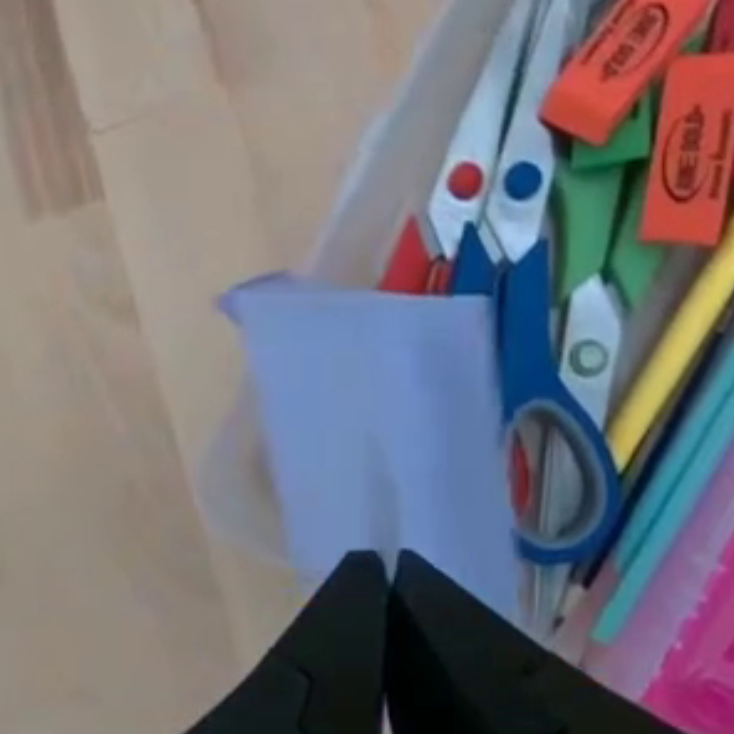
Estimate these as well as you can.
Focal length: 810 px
the orange eraser located at (705, 83) - width - 2 centimetres
the orange eraser located at (705, 83) depth estimate - 21 centimetres
est. length of the orange eraser located at (705, 83) - 5 centimetres
